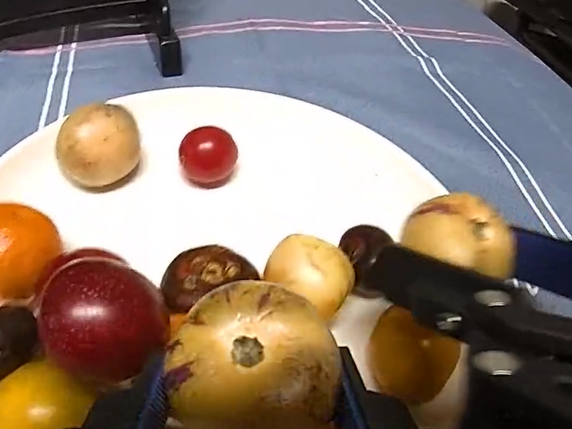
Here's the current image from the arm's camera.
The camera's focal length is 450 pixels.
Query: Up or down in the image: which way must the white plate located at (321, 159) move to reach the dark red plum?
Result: down
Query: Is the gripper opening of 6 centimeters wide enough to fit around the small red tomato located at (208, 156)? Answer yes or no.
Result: yes
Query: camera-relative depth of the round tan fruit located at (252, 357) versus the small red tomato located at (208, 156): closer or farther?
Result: closer
